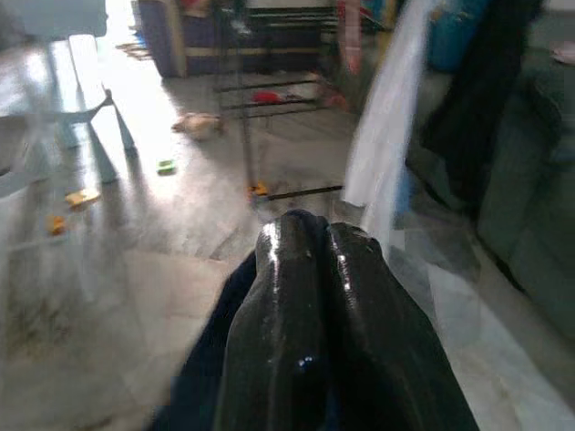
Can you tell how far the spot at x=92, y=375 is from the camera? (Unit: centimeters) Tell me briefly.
The range from the camera to the spot at x=92, y=375 is 81.3 centimeters.

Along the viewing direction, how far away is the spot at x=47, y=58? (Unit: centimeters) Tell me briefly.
The spot at x=47, y=58 has a depth from the camera of 130.1 centimeters.

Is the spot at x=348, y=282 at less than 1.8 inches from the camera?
nope

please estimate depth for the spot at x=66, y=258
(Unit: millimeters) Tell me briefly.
The spot at x=66, y=258 is at a depth of 1026 millimeters.

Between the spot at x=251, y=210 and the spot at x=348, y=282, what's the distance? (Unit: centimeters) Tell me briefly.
The spot at x=251, y=210 and the spot at x=348, y=282 are 116.4 centimeters apart.

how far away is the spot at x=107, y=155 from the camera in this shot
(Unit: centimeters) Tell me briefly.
The distance between the lens and the spot at x=107, y=155 is 127.4 centimeters.

